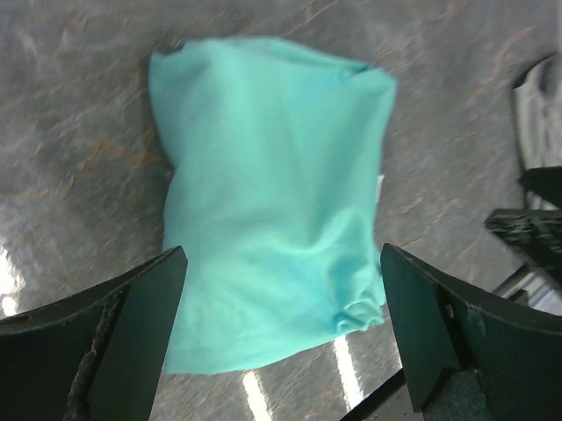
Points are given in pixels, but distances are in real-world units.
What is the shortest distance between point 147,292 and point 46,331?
4.4cm

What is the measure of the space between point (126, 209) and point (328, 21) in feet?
0.725

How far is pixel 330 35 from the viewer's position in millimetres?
289

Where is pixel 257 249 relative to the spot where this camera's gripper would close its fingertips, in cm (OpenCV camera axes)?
(-1.6, 0.5, 7.1)

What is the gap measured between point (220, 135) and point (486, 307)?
164mm

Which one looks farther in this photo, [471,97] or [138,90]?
[471,97]

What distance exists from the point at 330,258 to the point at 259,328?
7.3 centimetres

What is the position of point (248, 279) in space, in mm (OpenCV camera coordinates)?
(-24, 43, 221)

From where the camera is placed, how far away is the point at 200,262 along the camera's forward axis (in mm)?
205

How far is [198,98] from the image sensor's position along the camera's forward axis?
19.7 centimetres

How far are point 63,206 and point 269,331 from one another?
0.493 ft

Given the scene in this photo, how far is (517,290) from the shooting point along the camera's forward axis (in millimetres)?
522

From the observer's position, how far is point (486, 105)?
0.425 meters

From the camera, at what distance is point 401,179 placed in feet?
1.166

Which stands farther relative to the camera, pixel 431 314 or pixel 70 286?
pixel 70 286

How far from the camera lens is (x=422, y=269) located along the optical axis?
0.361ft

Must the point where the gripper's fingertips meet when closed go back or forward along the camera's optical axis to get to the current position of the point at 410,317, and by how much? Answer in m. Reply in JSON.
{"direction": "back", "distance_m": 0.035}

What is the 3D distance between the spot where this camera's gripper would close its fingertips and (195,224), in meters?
0.073

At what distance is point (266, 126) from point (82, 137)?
4.38 inches

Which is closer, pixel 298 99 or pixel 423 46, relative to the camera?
pixel 298 99

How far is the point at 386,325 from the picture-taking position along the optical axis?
14.47 inches

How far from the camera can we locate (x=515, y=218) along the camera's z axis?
0.173 meters

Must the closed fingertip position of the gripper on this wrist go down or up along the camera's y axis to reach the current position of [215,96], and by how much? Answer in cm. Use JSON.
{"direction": "up", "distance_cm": 8.6}

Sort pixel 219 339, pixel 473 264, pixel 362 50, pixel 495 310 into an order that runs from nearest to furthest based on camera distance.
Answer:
pixel 495 310
pixel 219 339
pixel 362 50
pixel 473 264

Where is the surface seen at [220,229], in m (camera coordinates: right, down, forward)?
(-0.039, 0.010, 0.205)

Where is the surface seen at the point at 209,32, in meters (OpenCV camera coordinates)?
(-0.053, -0.124, 0.236)

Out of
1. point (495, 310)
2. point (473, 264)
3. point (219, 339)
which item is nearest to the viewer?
point (495, 310)
